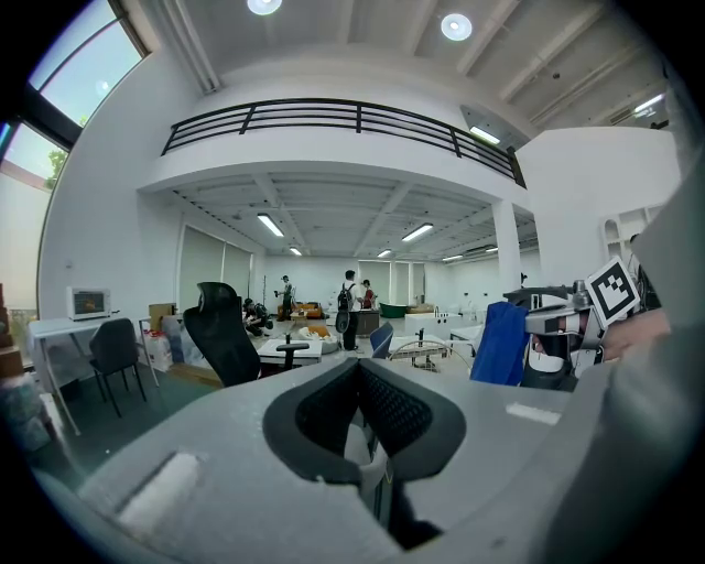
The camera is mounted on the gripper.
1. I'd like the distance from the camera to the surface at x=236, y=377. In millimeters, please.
707 mm or so.
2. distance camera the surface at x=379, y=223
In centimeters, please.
Around 342.1 cm.
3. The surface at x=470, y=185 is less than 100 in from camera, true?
yes
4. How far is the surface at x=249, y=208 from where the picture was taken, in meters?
Looks like 2.708 m.
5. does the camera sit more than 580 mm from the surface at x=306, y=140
yes
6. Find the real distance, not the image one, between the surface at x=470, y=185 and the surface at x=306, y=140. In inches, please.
Somewhere around 77.7 in.
